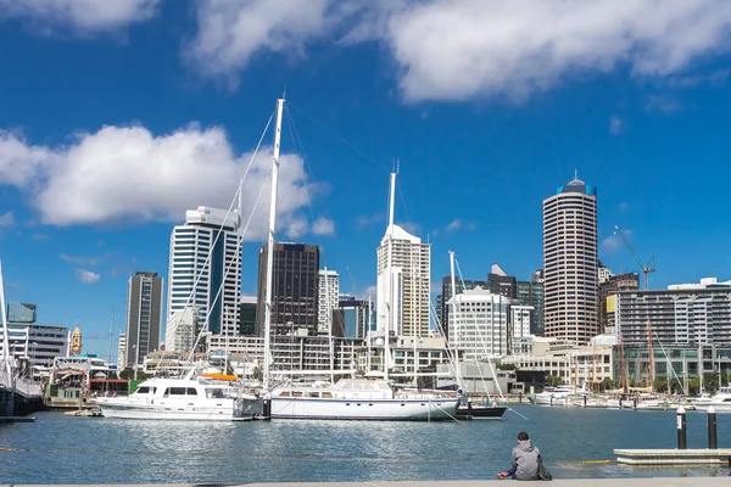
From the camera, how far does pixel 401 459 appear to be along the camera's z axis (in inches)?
1971

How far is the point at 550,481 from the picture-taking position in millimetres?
24516

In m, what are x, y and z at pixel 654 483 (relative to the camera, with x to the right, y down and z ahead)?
(8.28, 6.88, 24.50)

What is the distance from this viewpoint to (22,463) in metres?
45.0

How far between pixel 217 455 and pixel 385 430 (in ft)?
101

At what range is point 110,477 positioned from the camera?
40500mm

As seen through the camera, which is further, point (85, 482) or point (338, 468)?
point (338, 468)

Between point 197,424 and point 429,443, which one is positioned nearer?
point 429,443

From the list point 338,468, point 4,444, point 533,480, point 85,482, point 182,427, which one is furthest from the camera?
point 182,427

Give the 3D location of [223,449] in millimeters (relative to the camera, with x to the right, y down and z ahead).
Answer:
(-9282, 13504, 56000)

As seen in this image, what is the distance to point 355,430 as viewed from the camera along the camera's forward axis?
257 feet

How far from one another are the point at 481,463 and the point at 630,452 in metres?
9.24

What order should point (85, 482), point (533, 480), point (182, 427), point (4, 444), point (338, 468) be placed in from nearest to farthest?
1. point (533, 480)
2. point (85, 482)
3. point (338, 468)
4. point (4, 444)
5. point (182, 427)

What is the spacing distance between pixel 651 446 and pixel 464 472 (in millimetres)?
33543

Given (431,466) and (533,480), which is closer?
(533,480)

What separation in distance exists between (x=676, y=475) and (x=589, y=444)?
117ft

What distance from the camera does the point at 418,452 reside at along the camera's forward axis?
194 ft

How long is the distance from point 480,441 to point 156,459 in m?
30.5

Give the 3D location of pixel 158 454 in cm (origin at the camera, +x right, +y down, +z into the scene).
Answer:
(-1241, 1270, 5147)

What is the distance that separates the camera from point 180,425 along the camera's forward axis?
255ft

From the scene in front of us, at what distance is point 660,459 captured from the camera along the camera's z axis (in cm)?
3903

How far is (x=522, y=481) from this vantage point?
24.8m

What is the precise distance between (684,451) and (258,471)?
67.1ft
